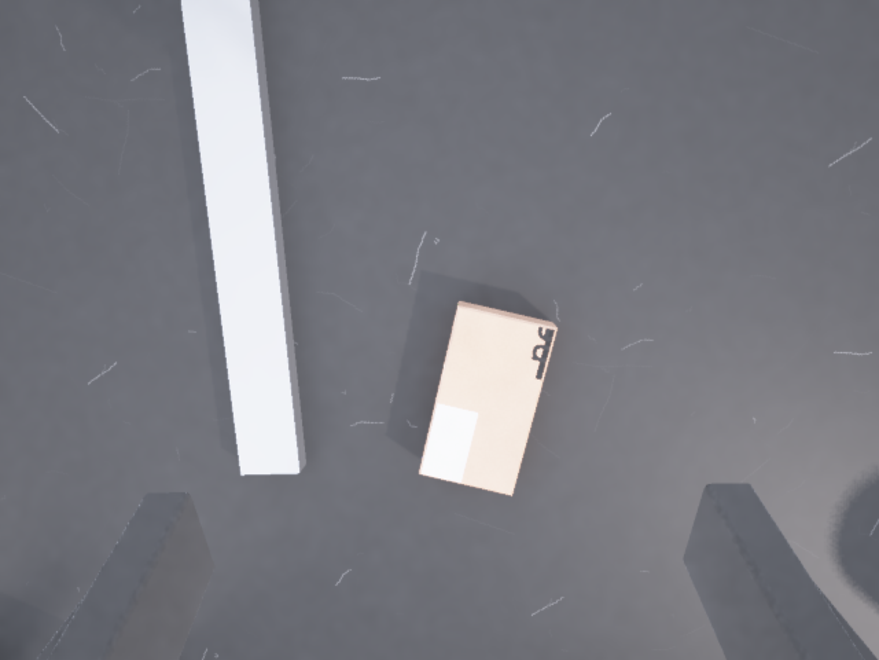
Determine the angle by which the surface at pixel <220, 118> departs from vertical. around 90°
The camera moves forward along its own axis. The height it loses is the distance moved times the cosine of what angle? around 11°
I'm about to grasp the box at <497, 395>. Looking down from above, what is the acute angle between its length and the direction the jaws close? around 76°
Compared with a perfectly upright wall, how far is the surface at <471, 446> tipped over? around 90°
